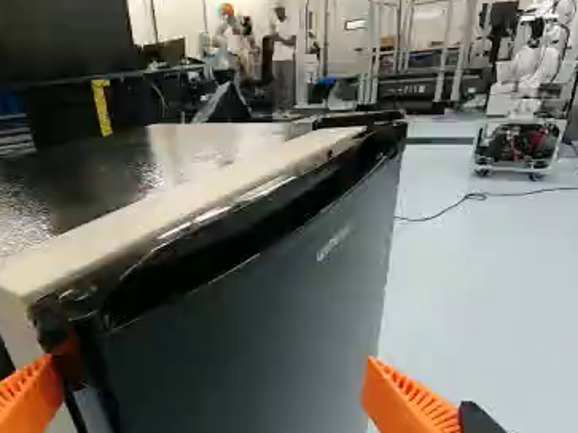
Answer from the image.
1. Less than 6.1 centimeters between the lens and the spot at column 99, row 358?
no
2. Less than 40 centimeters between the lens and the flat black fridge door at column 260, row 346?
yes
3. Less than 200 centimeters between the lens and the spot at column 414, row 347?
yes
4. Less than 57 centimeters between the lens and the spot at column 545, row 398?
no
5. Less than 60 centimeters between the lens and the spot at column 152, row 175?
yes
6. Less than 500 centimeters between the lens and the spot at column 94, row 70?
yes
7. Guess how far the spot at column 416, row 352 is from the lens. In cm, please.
about 131.4 centimeters
